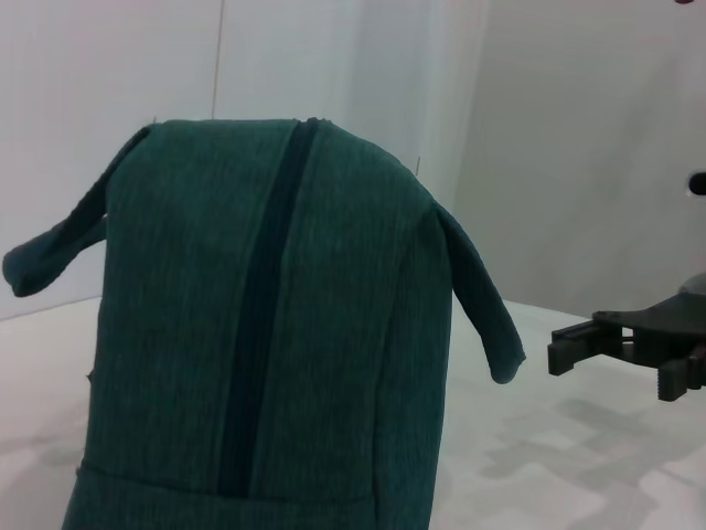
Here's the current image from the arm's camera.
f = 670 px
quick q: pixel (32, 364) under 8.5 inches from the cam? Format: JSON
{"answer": false}
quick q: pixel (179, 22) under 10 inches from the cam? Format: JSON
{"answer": false}
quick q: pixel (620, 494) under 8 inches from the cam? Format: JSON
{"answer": false}
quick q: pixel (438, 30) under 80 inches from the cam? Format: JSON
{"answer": true}
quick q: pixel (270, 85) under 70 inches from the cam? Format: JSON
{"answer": true}
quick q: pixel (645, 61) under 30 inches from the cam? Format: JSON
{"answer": false}
